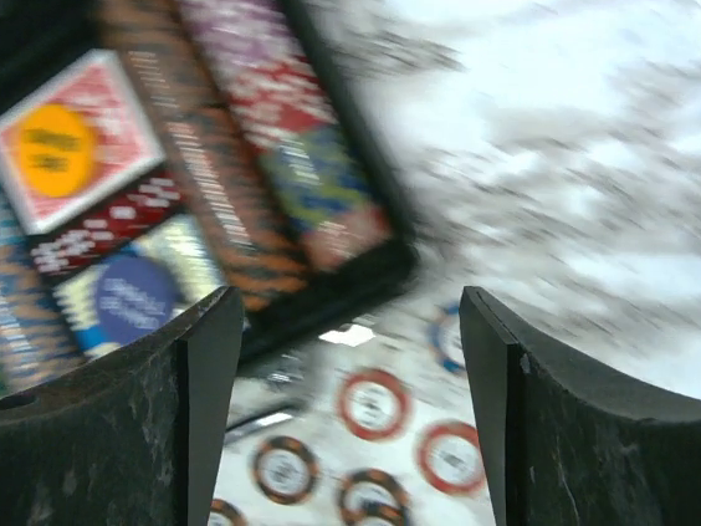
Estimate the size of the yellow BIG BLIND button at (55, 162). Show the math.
True span ≈ 4.8 cm
Edge pixels: (55, 105), (55, 197)
Apparent span = 197 - 105 = 92 px
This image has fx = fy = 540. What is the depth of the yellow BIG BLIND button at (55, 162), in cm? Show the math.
Depth = focal length × true span / apparent span = 540 × 4.8 / 92 = 28.2 cm
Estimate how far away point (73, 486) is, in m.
0.07
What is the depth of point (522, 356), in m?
0.09
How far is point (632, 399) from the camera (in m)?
0.07
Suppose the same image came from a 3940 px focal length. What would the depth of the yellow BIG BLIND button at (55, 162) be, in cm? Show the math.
Depth = focal length × true span / apparent span = 3940 × 4.8 / 92 = 205.6 cm
